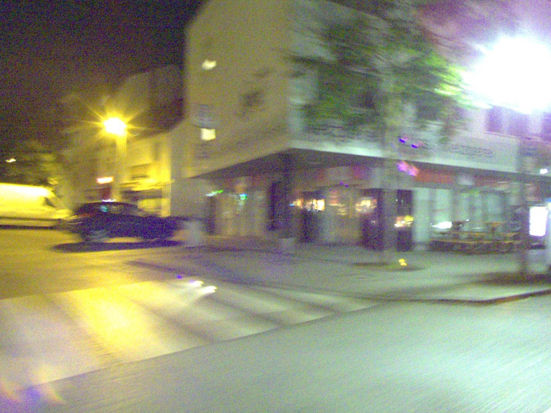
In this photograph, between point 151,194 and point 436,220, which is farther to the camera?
point 151,194

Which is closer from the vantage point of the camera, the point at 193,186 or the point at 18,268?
the point at 18,268

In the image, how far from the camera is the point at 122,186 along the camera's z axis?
3168cm

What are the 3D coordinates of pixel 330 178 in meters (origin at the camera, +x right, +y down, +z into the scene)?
(2.18, -1.07, 16.73)

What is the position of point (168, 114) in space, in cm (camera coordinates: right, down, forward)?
(-745, -616, 3020)

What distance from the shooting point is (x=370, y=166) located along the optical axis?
15252 millimetres

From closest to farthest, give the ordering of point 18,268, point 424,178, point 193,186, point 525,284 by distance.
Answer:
point 525,284
point 18,268
point 424,178
point 193,186

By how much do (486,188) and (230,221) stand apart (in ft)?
39.7

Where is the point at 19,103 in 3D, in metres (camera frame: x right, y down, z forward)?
(-16.97, -6.63, 29.33)

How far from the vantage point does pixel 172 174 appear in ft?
88.1

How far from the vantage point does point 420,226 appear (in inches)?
642

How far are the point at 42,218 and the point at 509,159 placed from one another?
25875 millimetres

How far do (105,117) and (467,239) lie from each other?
31.0 m

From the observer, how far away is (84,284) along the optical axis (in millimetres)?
8026

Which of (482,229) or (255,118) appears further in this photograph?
(482,229)

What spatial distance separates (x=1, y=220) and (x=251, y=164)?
17.0 m

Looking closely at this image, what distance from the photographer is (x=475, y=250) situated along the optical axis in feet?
47.1

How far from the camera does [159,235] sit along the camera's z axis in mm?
18356

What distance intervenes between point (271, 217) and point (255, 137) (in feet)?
16.6

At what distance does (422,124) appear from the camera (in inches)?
490

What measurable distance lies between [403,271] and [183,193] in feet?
65.3

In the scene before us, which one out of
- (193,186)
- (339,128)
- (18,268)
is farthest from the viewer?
(193,186)

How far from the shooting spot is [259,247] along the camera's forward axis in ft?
48.8
